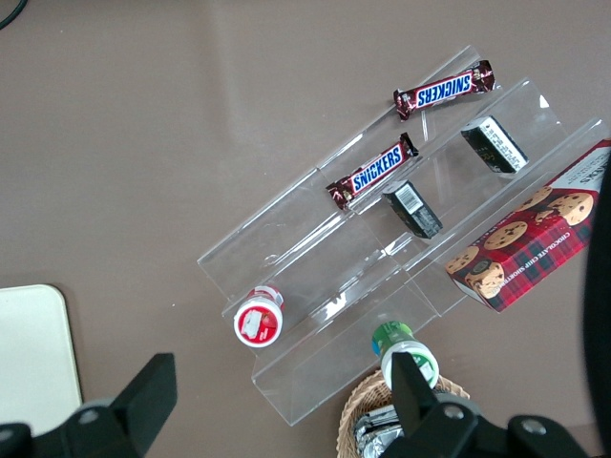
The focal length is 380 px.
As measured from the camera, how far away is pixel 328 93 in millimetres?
571

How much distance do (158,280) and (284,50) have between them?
0.399 m

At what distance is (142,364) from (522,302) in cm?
61.6

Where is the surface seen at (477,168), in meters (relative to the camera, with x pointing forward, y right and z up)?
(0.579, 0.254, 0.088)

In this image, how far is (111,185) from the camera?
0.575 m

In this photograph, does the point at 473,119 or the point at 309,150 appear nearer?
the point at 473,119

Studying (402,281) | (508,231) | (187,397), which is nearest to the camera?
(508,231)

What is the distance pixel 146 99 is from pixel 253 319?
372mm

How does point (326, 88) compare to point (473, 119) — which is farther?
point (326, 88)

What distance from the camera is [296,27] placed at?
562 millimetres

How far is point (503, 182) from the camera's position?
21.69 inches

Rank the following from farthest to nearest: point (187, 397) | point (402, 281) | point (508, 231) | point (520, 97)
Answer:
point (187, 397) → point (520, 97) → point (402, 281) → point (508, 231)

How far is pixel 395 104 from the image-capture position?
545 mm

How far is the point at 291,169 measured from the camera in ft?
1.901

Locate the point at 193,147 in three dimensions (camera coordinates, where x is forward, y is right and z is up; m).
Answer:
(0.573, -0.178, 0.119)

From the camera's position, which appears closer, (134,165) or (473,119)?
(473,119)

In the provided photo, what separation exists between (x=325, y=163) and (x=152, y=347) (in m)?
0.402

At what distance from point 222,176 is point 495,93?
1.400 feet

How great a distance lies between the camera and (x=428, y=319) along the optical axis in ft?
1.506

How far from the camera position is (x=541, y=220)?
0.362 metres

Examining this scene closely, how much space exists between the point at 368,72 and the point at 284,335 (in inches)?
16.45

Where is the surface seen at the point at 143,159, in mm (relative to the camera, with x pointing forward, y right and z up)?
(572, -252, 100)

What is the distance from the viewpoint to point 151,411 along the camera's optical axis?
0.396 ft
